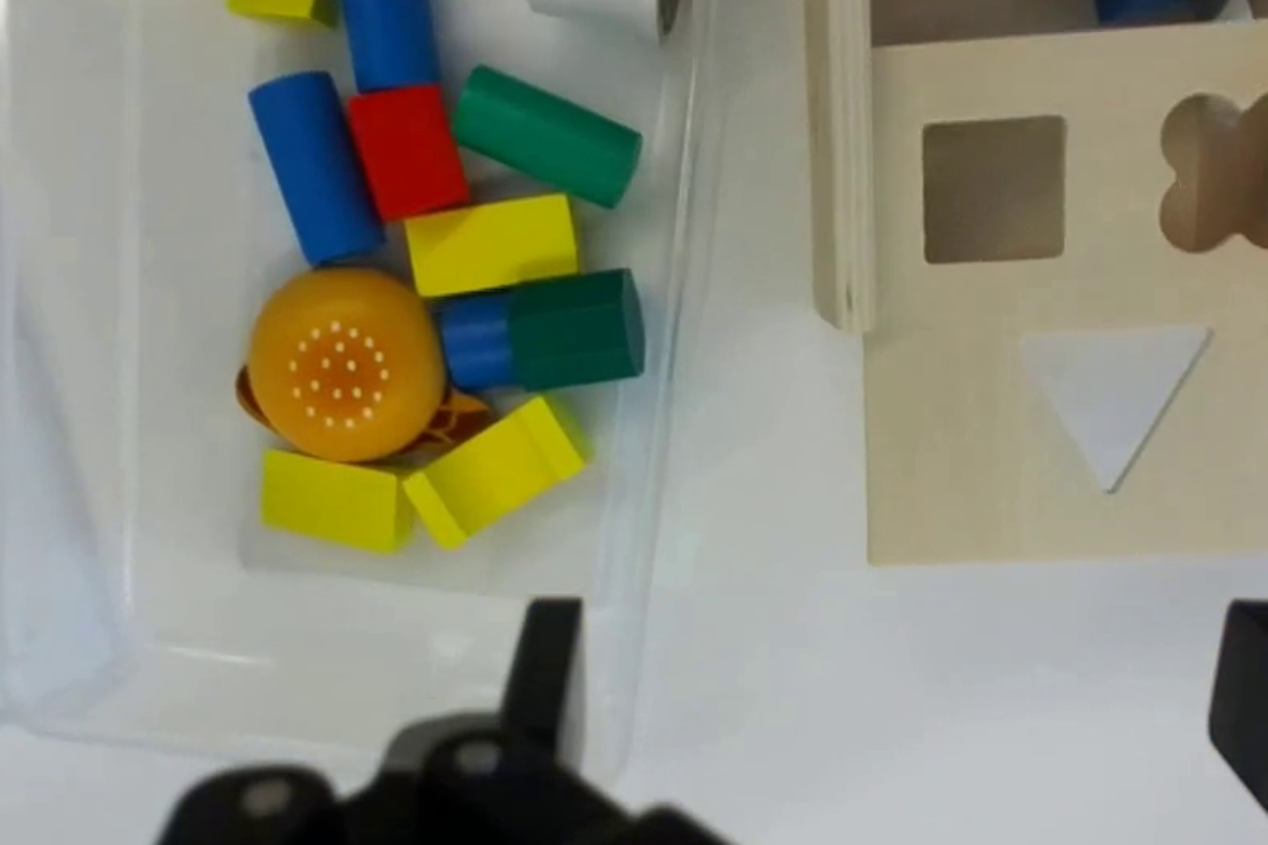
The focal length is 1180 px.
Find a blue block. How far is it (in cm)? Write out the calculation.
Position in the image: (300, 116)
Edge pixels: (287, 77), (347, 257)
Size in pixels = √((347 - 287)² + (257 - 77)²) = 190 px
Real size ≈ 6.0 cm
Depth = focal length × real size / size in pixels = 1180 × 6.0 / 190 = 37.3 cm
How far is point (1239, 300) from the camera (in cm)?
29.5
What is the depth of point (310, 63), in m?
0.410
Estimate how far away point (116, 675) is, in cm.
46.5
